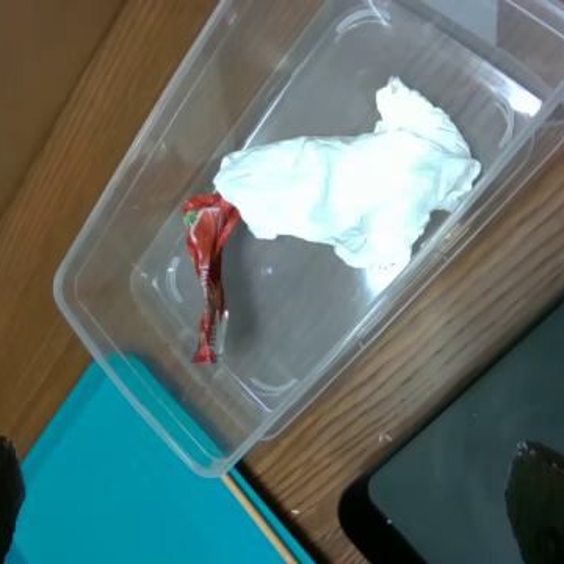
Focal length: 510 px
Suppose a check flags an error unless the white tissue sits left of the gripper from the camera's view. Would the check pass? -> no
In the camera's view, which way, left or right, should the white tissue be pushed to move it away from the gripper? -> right
